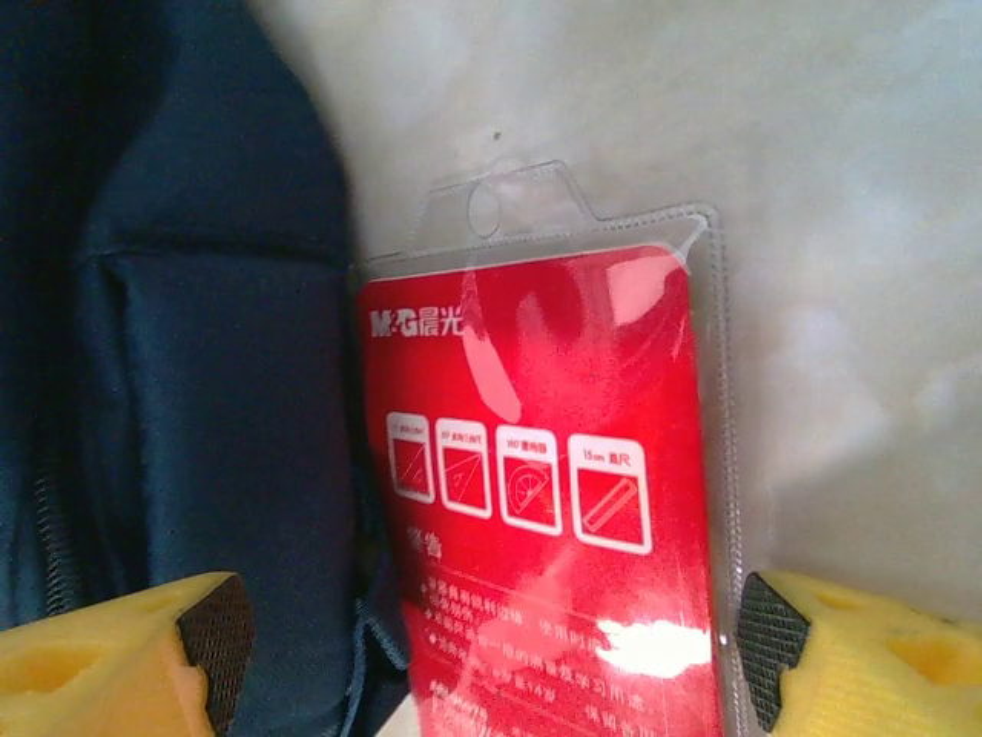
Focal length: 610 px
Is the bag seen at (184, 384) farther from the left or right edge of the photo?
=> right
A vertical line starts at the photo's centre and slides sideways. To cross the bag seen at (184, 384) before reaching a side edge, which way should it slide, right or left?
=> left
